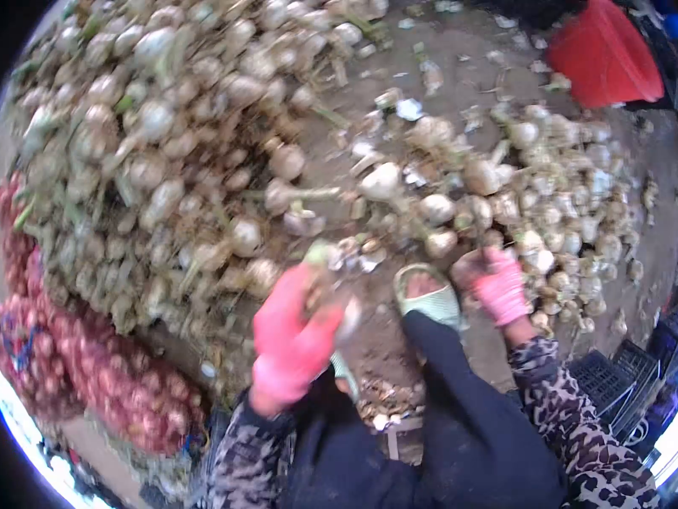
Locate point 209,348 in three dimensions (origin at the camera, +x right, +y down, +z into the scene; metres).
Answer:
(-0.292, 0.207, 0.501)

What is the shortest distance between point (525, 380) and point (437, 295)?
20.5 centimetres

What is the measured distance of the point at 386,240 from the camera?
427 mm

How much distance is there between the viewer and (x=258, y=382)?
0.214 metres

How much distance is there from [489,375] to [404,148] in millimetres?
558

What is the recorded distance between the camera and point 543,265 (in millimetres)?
346

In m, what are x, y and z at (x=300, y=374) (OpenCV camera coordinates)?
(-0.035, 0.103, 0.206)

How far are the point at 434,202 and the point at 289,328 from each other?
281 millimetres

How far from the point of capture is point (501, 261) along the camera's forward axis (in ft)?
0.933

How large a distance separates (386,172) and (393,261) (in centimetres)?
15.4

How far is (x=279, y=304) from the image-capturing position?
0.212 metres

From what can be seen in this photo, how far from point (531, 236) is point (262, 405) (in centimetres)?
43.5

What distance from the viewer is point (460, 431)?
0.584ft

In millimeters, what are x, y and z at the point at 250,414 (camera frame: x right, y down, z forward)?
(-90, 155, 210)

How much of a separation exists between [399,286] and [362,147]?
238 millimetres

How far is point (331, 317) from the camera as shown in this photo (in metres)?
0.222

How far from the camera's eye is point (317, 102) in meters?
0.374

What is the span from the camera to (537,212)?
1.137 ft
